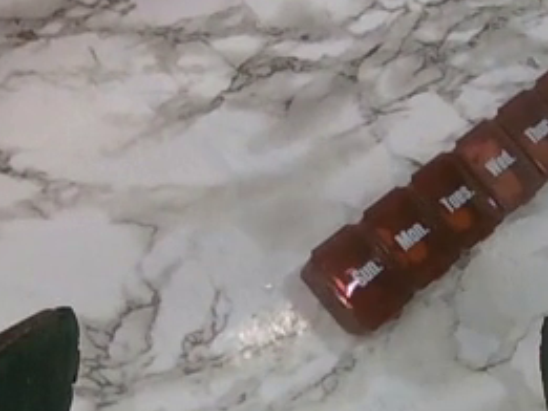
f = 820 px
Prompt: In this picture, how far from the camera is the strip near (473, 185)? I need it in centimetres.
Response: 34.7

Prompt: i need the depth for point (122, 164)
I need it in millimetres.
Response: 341

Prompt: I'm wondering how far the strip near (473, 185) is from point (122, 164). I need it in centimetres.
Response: 14.7

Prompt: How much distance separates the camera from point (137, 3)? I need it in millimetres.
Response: 370

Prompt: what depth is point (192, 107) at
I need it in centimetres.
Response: 35.7

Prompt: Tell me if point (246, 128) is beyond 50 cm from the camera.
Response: No.

